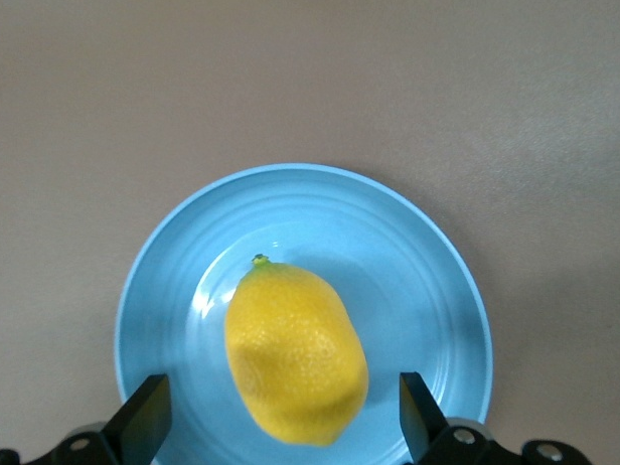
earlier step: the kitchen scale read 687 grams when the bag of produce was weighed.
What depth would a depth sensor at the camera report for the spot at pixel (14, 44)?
approximately 24.4 centimeters
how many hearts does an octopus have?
three hearts
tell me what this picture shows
a yellow lemon sits on a round blue plate on a plain greyish-beige surface, with two black gripper fingers at the bottom edge.
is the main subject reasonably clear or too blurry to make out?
reasonably clear
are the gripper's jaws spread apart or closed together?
spread apart
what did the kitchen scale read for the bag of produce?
it read 687 grams.
